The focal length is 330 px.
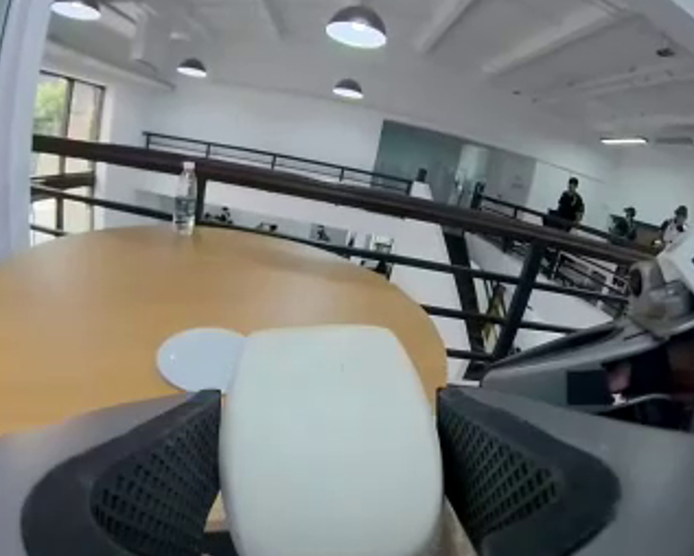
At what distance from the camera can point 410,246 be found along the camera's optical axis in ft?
17.295

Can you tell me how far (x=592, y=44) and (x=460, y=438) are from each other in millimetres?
6001

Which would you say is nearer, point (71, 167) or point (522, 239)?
point (522, 239)

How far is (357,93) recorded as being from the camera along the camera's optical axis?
18.144 ft

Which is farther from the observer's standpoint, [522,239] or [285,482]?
[522,239]

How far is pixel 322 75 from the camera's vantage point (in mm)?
5865

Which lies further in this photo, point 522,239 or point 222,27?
point 222,27

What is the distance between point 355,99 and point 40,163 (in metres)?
5.880

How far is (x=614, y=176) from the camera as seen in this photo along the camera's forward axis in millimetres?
6862

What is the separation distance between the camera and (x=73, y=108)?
167.15 inches

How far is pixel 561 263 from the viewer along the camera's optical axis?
478.7 cm

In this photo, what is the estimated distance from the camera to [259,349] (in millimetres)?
93

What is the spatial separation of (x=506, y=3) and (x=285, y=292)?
201.79 inches

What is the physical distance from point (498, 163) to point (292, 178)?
7.221m

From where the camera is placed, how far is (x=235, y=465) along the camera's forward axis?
0.228 feet

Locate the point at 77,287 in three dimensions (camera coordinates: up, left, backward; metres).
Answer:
(-0.035, 0.518, -0.529)

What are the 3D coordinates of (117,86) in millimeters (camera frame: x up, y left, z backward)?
(3555, 4397, -4775)

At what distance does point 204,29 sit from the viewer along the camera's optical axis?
493.4 centimetres

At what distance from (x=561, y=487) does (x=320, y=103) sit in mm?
7127

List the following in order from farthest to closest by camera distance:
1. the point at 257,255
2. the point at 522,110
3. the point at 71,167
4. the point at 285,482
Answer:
the point at 522,110
the point at 71,167
the point at 257,255
the point at 285,482

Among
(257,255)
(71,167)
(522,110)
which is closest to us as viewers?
(257,255)

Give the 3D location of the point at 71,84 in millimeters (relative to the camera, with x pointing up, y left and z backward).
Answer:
(3139, 4666, -3884)

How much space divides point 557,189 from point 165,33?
858.2 cm
